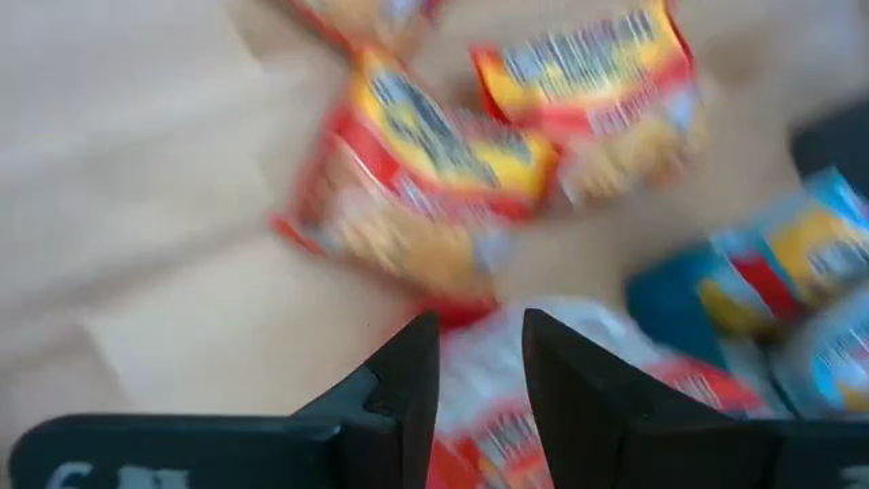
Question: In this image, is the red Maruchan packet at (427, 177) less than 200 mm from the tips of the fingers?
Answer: Yep

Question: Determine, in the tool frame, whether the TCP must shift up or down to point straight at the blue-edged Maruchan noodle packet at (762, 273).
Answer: Down

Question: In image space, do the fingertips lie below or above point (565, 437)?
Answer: Above

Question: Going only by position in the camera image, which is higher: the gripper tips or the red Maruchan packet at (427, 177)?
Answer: The red Maruchan packet at (427, 177)

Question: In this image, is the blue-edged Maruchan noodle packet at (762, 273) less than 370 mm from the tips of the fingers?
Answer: Yep

